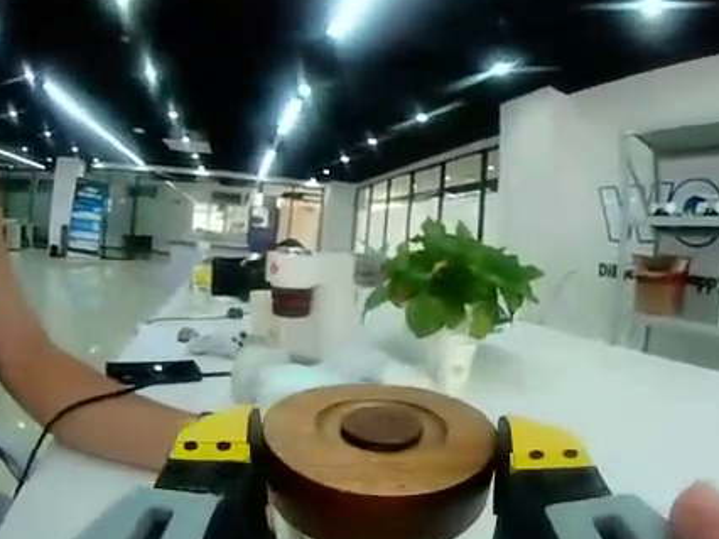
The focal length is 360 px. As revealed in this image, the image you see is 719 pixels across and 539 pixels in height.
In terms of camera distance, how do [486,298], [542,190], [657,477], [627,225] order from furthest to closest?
[542,190]
[627,225]
[486,298]
[657,477]

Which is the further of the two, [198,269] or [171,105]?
[171,105]

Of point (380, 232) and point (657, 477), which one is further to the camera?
point (380, 232)

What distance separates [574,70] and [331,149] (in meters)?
3.948

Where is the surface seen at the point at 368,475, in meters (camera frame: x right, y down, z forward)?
(0.001, 0.053, 0.080)

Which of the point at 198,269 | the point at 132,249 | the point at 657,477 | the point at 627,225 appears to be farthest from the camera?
the point at 132,249

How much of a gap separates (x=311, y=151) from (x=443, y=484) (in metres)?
5.920

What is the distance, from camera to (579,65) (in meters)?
2.331

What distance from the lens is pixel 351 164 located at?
589.1 centimetres

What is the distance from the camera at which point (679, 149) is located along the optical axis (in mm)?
1535

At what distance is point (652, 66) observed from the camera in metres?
1.753

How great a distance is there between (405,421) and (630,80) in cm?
322.0

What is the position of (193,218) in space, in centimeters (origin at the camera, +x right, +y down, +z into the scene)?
(-279.8, -79.7, 550.2)

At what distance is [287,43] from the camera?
109.49 inches

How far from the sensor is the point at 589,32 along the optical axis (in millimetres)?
1918

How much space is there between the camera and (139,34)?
2.400 meters

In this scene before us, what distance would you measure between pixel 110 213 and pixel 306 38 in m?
4.581

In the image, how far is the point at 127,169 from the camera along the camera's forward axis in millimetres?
5079

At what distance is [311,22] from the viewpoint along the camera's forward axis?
2.448 m

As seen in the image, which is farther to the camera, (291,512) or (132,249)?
(132,249)

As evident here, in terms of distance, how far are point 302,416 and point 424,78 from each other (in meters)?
3.858

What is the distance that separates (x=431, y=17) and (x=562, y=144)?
1.594 meters

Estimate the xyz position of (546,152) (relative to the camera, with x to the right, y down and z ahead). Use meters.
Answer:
(1.655, -1.028, 2.762)
